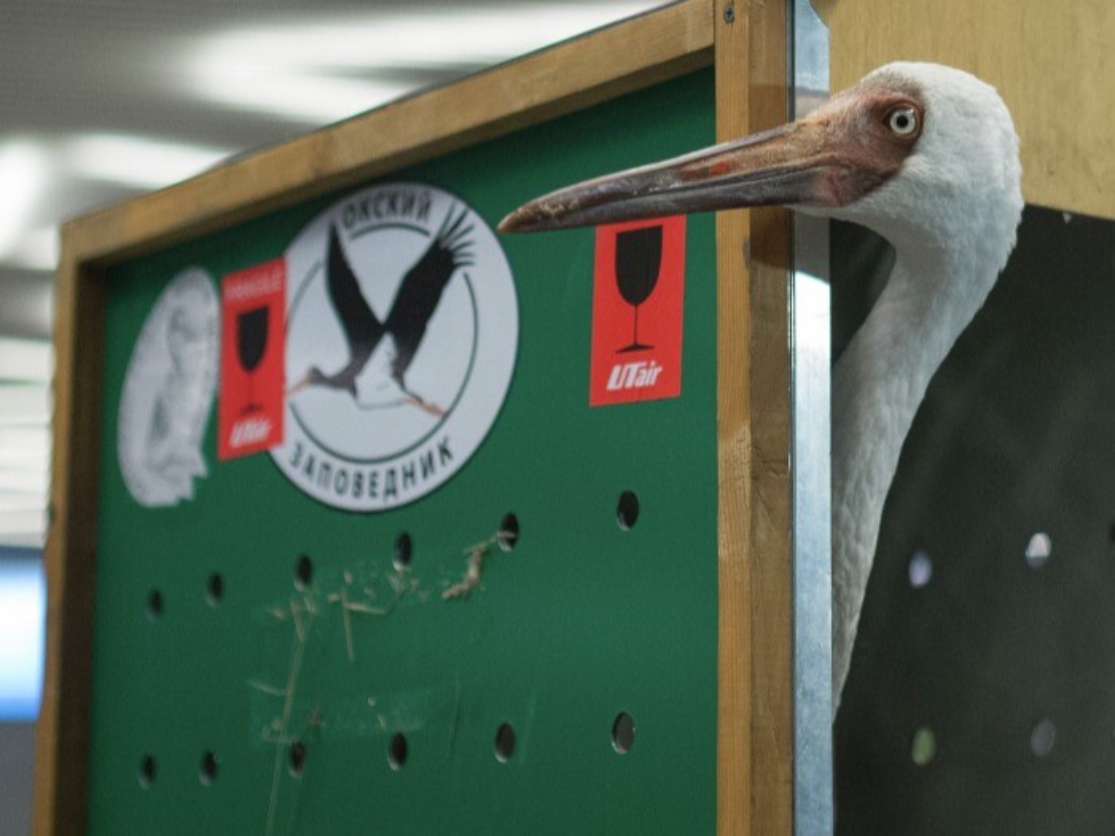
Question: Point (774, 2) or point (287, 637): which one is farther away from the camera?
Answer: point (287, 637)

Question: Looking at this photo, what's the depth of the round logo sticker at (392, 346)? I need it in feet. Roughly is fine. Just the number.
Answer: 5

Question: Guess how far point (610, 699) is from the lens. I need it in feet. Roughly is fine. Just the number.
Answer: 5

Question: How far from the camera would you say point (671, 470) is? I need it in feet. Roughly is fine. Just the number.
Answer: 5

